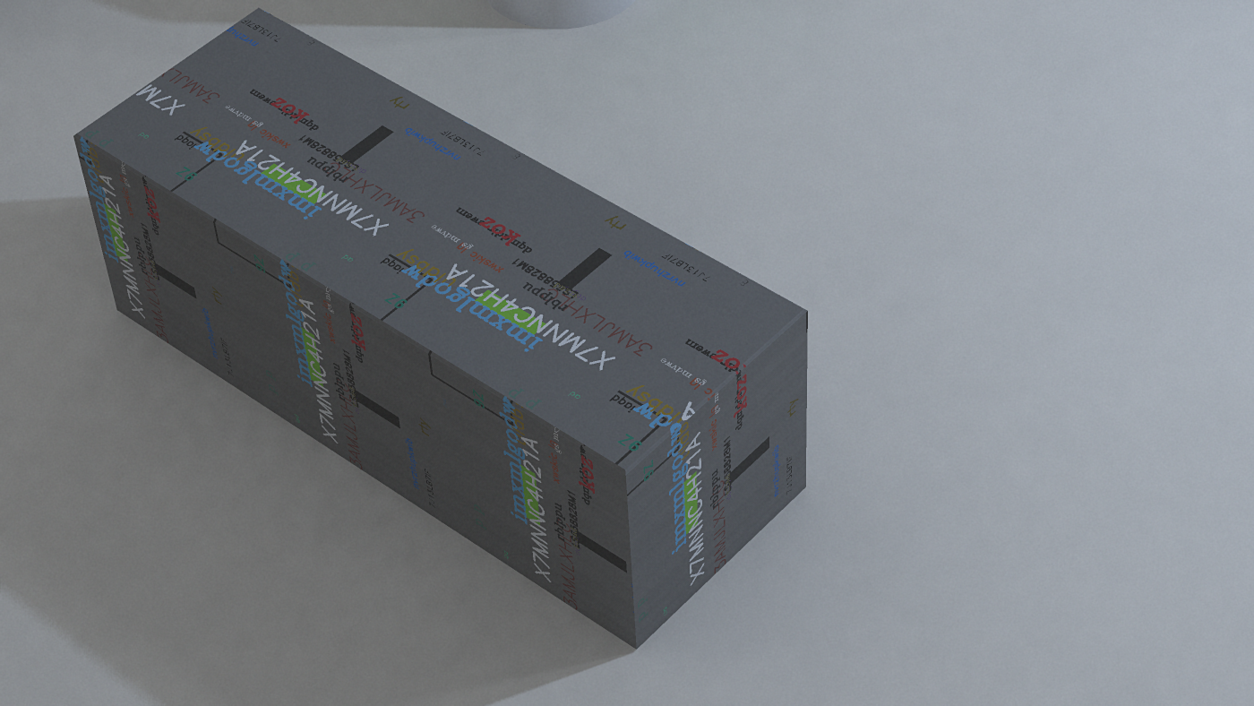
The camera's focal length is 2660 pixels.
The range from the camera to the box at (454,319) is 70 centimeters.
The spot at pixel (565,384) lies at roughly 69 centimeters from the camera.
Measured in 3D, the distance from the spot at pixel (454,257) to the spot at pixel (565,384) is 6 centimeters.
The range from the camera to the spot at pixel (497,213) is 73 centimeters.
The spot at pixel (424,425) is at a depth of 72 centimeters.
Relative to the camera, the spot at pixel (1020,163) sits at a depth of 84 centimeters.
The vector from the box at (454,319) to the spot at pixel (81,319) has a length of 16 centimeters.
